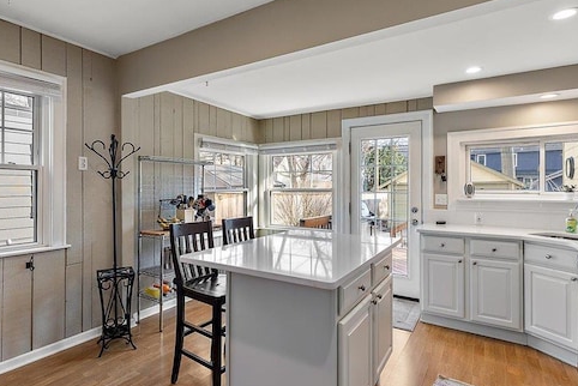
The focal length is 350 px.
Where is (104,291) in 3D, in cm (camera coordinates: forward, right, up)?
(289, -162, -87)

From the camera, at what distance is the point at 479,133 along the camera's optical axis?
148 inches

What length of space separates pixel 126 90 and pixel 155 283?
6.15 feet

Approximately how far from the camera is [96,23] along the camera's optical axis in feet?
7.72

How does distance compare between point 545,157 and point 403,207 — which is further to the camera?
point 403,207

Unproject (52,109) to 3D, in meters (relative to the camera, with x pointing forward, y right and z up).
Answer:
(2.53, -1.86, 0.65)

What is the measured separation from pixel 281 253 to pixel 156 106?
2271 millimetres

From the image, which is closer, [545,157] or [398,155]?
[545,157]

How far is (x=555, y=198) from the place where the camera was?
3496mm

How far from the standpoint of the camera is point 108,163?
2.93 meters

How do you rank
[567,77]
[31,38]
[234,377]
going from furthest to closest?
[567,77] → [31,38] → [234,377]

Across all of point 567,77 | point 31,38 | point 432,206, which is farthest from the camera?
point 432,206

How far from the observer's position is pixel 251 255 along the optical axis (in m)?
1.94

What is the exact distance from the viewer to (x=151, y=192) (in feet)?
11.0

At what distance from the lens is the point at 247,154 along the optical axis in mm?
4896

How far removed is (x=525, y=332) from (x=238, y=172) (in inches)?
137

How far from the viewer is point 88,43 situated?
2.69 m

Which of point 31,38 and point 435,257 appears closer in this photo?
point 31,38

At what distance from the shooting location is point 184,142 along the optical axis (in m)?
3.78

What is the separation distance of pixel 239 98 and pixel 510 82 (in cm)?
270

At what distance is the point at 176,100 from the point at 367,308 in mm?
2901

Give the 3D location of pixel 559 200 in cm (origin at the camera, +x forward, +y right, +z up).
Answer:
(342, 244, -7)

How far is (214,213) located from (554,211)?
3507 millimetres
